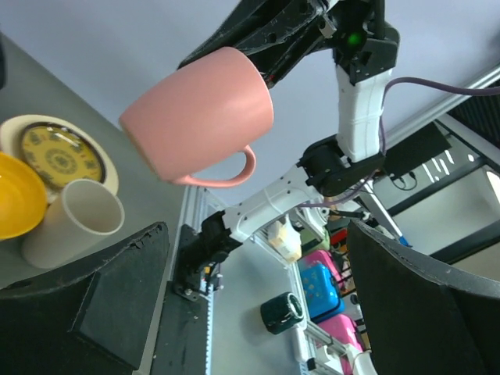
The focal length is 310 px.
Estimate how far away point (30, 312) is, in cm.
6.1
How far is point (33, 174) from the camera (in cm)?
41.2
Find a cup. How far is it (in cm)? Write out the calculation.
Location: (86, 214)
Opposite edges: (21, 251), (113, 194)
Apparent span = sqrt((113 - 21)^2 + (251 - 194)^2) = 108 px
Real span ≈ 14.4 cm
Distance from the camera = focal length * real span / apparent span = 310 * 14.4 / 108 = 41.3 cm
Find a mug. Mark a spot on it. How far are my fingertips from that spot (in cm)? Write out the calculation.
Where the fingertips would meet: pixel (255, 227), depth ≈ 14.9 cm
Mug: pixel (201, 116), depth ≈ 21.4 cm
Ahead = object depth - fingertip depth = 21.4 - 14.9 = 6.5 cm
Right of the fingertips ≈ -3.8 cm
Down from the fingertips ≈ -6.9 cm
Total distance = sqrt(ahead^2 + right^2 + down^2) = sqrt(6.5^2 + (-3.8)^2 + (-6.9)^2) = 10.2 cm
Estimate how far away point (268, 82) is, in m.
0.306
